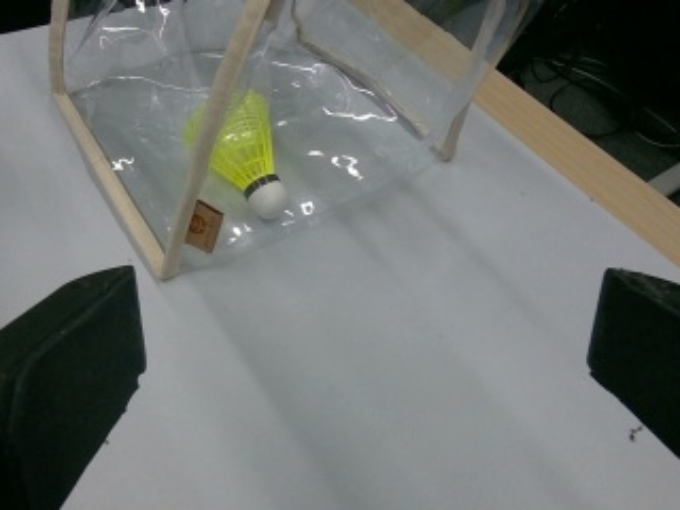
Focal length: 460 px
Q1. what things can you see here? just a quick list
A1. clear bag, yellow shuttlecock, white table, gripper fingers, some cables

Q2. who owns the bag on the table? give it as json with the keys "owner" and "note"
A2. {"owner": null, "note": "can't tell who owns it from a photo"}

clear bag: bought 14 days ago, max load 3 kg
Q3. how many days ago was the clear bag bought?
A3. the clear bag was bought 14 days ago.

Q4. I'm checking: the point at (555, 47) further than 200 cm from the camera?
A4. no

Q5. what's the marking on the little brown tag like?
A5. it has a small dark emblem printed on it, too blurry to make out.

